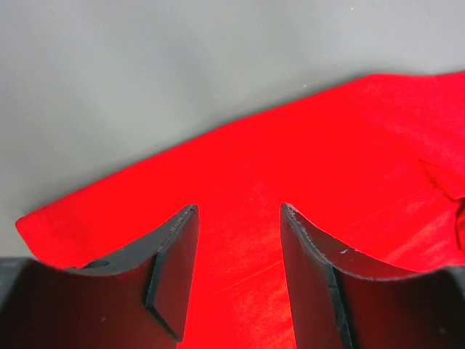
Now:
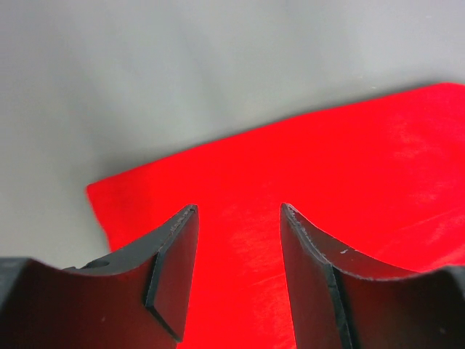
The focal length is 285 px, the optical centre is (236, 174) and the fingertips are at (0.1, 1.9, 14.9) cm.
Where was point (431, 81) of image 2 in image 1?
[361, 74]
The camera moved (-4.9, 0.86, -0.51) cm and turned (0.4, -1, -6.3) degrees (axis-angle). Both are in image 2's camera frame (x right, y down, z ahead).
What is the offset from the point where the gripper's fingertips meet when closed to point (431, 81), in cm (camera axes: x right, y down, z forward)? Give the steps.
In image 1: (361, 74)
Lens distortion: small
Without the rotation = (361, 74) rotated by (-0.4, 1, 6.3) degrees = (377, 90)
Disparity in x = 377 − 431 = -54 px
Pixels from centre = 377 − 236 = 141 px
Depth = (focal length × move right − pixels from centre × move ahead) / disparity = (285 × (-4.9) − 141 × (-0.51)) / (-54) = (-1396.5 − (-71.91)) / (-54) = -1324.59 / (-54) = 24.5 cm
Right of the camera ≈ 17.1 cm
Down from the camera ≈ -8.2 cm
Offset = (right, down, depth) − fingertips = (17.1, -8.2, 24.5) − (0.1, 1.9, 14.9) = (17.0, -10.1, 9.6) cm
Between the fingers? no
